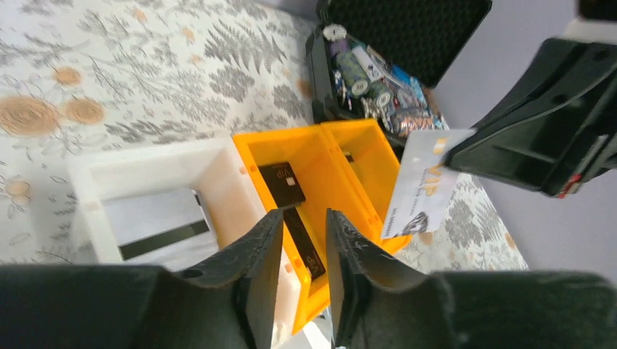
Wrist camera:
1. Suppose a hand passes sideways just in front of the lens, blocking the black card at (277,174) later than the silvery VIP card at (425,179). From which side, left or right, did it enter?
Right.
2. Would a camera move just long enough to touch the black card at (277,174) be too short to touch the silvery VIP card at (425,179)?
No.
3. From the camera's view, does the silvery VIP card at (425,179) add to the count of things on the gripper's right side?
Yes.
